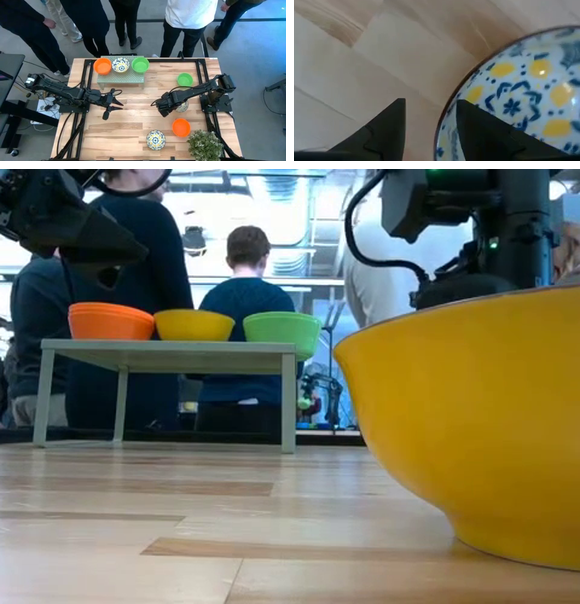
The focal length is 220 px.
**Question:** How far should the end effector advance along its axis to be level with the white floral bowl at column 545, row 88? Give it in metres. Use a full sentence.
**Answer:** Along the gripper's pointing direction, the white floral bowl at column 545, row 88 lies ahead of the fingertips by 0.041 m.

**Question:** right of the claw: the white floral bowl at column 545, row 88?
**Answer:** yep

